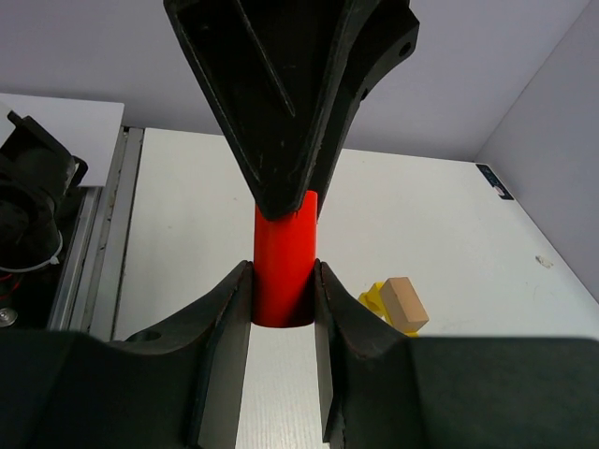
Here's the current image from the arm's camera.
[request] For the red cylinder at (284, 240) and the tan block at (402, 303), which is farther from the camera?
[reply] The tan block.
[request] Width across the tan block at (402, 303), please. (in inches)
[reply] About 1.3 inches.
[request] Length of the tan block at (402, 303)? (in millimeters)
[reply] About 55 millimeters.
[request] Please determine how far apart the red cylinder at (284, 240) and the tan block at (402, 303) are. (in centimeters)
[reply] About 25.4 centimeters.
